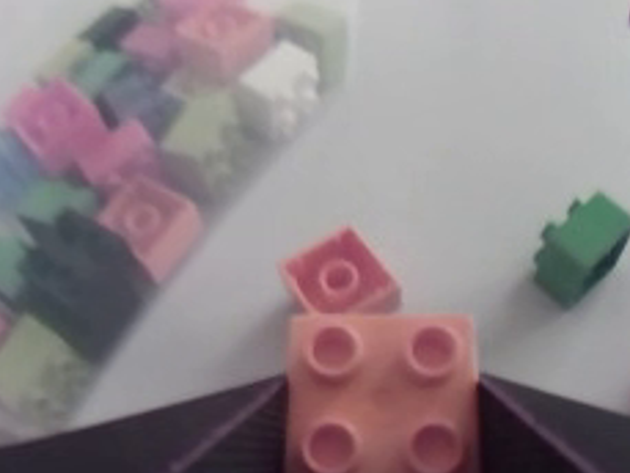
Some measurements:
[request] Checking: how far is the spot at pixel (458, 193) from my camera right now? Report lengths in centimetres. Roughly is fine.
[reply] 26 cm
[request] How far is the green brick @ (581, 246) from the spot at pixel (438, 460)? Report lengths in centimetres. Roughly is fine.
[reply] 13 cm
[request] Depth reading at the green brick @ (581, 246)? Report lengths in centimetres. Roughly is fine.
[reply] 20 cm
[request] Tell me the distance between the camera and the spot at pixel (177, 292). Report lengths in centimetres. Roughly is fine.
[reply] 25 cm
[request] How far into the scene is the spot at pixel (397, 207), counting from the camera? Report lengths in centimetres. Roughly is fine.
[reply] 26 cm
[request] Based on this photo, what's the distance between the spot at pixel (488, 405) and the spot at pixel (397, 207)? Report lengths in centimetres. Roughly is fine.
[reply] 17 cm
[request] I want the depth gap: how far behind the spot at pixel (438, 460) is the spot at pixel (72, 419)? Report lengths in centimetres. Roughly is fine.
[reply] 13 cm
